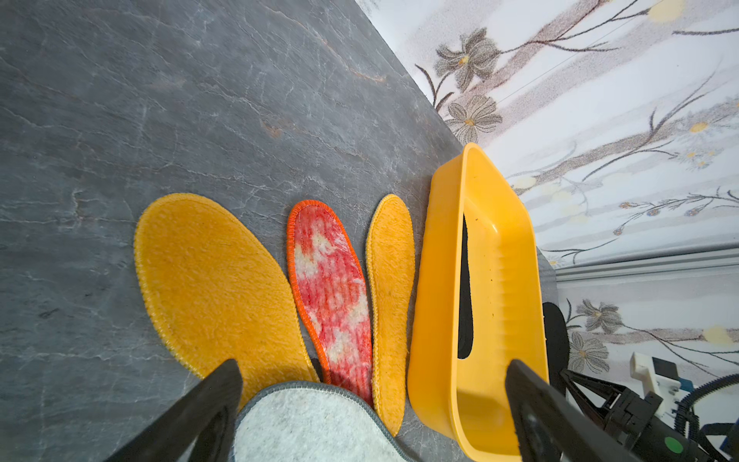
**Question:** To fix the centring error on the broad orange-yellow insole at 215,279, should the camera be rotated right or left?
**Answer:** left

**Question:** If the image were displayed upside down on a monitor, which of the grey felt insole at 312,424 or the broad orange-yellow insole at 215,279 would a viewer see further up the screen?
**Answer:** the grey felt insole

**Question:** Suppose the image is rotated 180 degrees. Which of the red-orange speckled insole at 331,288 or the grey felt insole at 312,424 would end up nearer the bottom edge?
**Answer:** the red-orange speckled insole

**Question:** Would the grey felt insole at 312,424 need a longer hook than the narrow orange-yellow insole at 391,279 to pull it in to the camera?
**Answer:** no

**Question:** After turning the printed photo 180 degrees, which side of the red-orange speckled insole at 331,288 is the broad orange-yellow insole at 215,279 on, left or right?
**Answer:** right

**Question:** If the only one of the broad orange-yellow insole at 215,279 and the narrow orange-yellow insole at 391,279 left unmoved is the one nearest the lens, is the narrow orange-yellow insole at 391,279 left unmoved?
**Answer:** no

